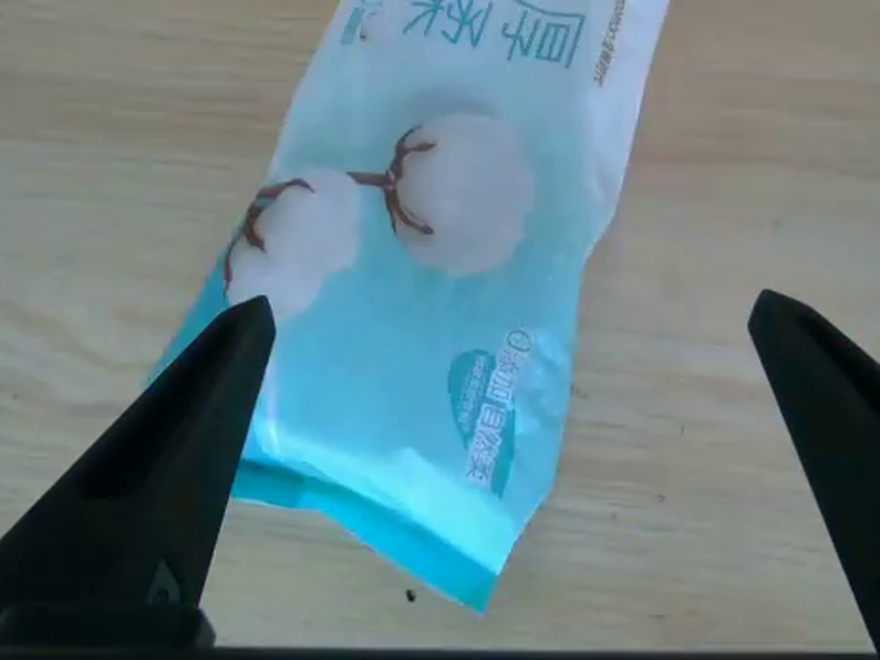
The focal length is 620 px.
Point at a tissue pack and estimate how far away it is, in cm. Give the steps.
Location: (415, 284)
Opposite edges: (270, 164), (577, 308)
Size in the image = √((577 − 270)² + (308 − 164)²) = 339 px
Physical size ≈ 11.1 cm
Distance from the camera = focal length × physical size / size in the image = 620 × 11.1 / 339 = 20.3 cm
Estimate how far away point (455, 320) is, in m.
0.19
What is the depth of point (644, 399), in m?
0.23
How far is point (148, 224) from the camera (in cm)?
25.3
